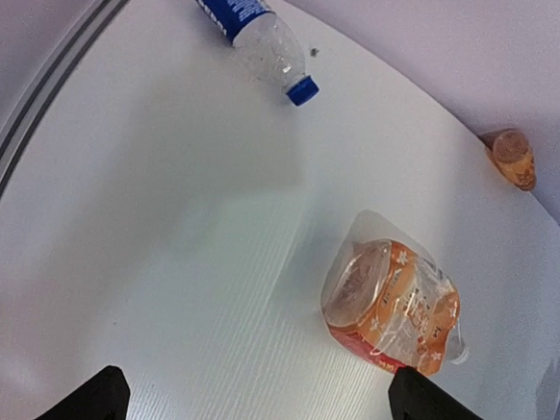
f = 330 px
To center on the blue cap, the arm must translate right.
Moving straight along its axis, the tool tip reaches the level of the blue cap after twenty-six centimetres.
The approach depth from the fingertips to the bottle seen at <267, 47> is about twenty-seven centimetres.
